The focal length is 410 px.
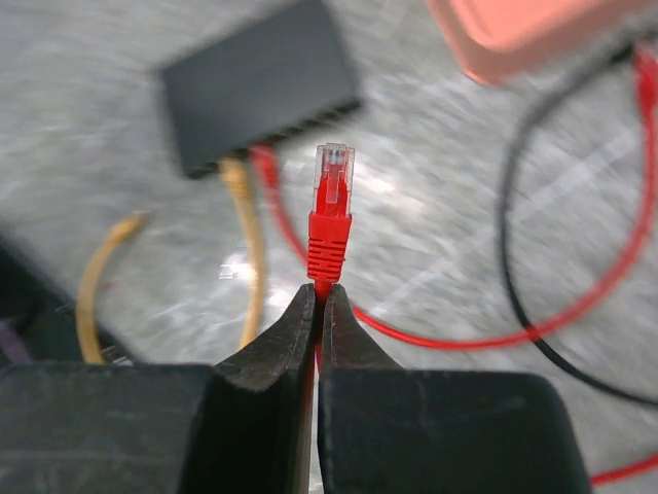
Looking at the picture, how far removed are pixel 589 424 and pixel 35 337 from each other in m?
0.461

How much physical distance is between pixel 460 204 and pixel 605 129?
4.18 inches

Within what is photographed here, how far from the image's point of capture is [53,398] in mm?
33

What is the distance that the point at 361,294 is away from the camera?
0.302 m

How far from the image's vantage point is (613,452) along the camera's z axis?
0.819 ft

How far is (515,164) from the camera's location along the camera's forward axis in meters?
0.282

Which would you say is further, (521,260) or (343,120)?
(343,120)

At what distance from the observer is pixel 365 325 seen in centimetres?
29.9

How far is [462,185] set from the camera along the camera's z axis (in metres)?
0.290

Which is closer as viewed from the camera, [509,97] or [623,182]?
[623,182]

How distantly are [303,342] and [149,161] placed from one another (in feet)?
1.098

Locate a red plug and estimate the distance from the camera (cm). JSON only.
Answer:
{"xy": [332, 211], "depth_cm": 12.5}

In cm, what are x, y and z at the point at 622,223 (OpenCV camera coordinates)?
(18.6, -1.4, 26.1)

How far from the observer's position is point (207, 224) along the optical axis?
343 mm

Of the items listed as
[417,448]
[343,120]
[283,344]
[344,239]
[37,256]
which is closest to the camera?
[417,448]

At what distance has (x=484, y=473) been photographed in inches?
1.14

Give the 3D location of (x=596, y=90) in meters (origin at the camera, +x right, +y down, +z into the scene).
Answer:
(0.177, -0.105, 0.273)

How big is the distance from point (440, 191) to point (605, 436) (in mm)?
189
